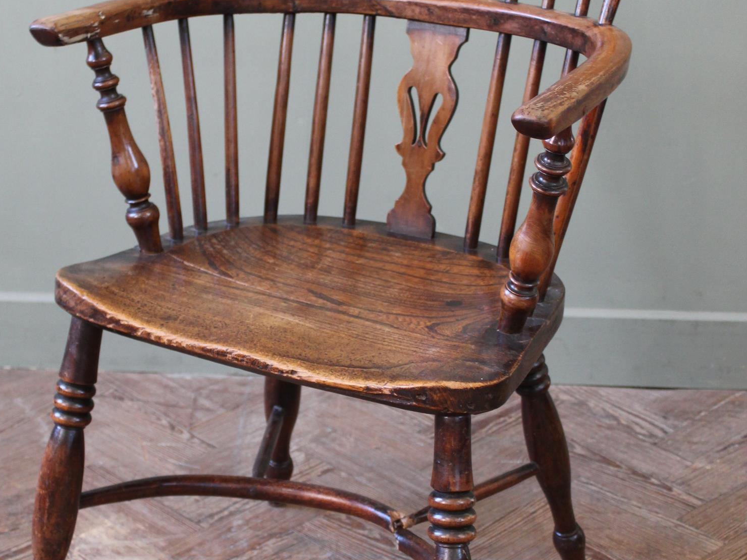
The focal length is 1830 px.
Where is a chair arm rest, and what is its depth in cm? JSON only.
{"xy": [349, 3], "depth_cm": 184.4}
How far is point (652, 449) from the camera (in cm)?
224.7
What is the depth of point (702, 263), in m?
2.368
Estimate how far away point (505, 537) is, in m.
2.052
